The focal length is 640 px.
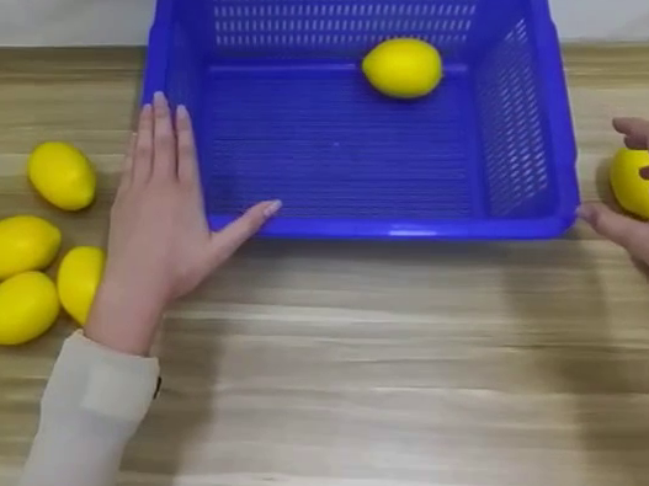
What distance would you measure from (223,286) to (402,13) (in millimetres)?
317

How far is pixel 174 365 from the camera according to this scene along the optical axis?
1.849ft

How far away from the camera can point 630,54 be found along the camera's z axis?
0.730 metres

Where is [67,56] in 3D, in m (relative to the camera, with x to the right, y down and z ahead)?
(-0.282, -0.204, 0.673)

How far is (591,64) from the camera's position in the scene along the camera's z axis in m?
0.725

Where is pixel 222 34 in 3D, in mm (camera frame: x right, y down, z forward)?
(-105, -210, 646)

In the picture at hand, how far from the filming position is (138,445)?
0.537 meters

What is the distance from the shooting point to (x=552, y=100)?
0.568m

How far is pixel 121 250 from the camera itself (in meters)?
0.456

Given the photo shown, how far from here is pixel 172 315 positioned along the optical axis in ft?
1.913

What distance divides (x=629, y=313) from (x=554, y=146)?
0.172 meters

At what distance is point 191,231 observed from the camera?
47.4 cm

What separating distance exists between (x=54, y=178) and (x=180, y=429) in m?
0.259

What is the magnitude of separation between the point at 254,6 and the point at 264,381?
1.179 feet

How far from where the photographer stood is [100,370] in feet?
1.331

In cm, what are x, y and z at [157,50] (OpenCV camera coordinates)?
(-14.9, -17.0, 55.7)
